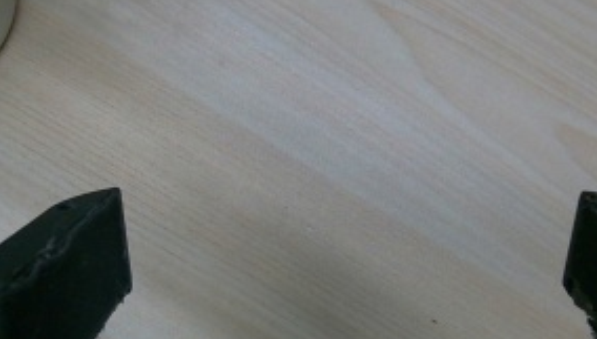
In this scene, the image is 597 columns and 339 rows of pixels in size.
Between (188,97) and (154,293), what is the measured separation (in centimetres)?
6.9

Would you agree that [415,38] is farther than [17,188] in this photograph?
Yes

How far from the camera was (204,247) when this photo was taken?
15.6 cm

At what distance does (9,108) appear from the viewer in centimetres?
15.9

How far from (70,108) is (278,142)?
7.4 centimetres

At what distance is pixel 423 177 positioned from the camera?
16.9 cm

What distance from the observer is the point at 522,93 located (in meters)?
0.180

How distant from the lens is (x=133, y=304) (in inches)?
5.91

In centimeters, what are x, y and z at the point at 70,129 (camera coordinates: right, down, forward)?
(-7.9, -1.4, 15.9)

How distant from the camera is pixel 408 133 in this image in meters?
0.172

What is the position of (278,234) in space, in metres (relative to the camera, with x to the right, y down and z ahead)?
(-0.007, 0.023, 0.160)

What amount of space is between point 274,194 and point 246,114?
1.21 inches

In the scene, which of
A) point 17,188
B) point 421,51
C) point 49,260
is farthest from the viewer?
point 421,51

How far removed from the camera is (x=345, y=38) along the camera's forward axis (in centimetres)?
17.7

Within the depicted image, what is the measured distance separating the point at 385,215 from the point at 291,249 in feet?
0.119

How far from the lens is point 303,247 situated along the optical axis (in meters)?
0.160

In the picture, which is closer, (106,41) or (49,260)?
(49,260)

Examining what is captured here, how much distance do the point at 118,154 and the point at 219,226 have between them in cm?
4.3

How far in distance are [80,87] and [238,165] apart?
62mm

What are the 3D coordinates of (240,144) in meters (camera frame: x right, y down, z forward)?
(-0.021, -0.009, 0.164)

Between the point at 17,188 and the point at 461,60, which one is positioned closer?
the point at 17,188

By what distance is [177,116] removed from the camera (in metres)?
0.164

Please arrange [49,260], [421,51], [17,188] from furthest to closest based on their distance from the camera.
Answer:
[421,51] > [17,188] > [49,260]
